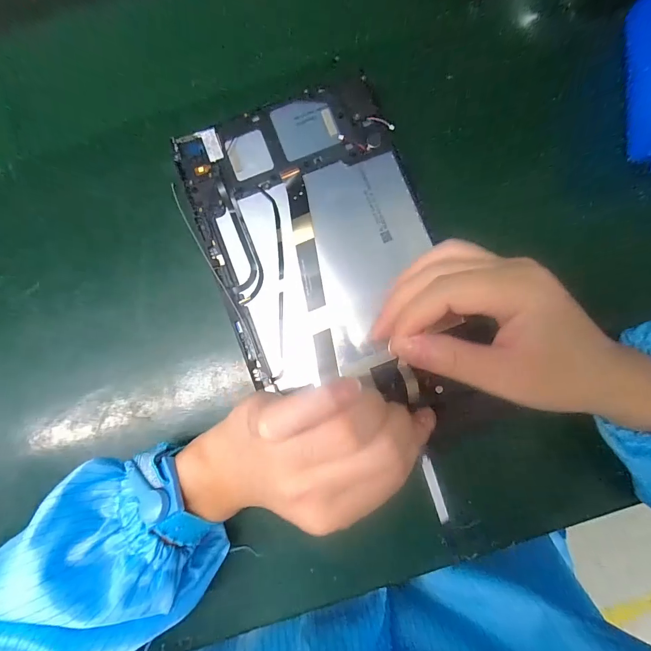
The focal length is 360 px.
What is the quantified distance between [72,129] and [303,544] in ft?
2.29

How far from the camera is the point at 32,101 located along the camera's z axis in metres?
0.53

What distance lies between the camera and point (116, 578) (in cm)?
18.7

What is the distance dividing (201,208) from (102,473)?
17.8 centimetres

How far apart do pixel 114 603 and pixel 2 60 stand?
66.4 cm

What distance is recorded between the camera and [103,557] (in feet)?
0.63

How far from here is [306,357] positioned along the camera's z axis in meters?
0.24

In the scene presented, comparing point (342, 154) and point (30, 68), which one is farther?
point (30, 68)

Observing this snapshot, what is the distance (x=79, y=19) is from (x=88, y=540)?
666mm

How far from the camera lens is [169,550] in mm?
201

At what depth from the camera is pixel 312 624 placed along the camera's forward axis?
25.4 centimetres

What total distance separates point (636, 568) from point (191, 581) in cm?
110.8

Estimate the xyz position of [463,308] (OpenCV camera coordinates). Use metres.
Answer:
(0.067, -0.008, 0.177)

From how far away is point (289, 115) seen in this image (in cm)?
26.1

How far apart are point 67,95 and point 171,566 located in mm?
679

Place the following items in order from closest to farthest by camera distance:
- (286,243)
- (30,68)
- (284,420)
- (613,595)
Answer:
(284,420), (286,243), (30,68), (613,595)

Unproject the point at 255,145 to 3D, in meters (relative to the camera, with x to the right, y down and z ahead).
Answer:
(-0.050, -0.129, 0.260)

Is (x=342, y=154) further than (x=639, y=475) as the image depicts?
Yes

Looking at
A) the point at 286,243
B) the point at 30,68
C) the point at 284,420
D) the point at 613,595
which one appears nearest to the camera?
the point at 284,420

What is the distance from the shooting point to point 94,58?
0.55m

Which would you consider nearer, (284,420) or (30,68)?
(284,420)

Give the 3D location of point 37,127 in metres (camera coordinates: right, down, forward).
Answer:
(-0.440, -0.302, 0.552)

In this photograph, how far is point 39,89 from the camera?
531 mm
